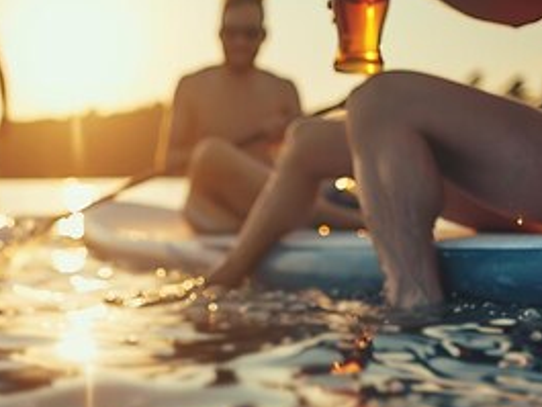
Input: What distance separates the paddle from the camera in m? No need to be exact.
Output: 2.6 m
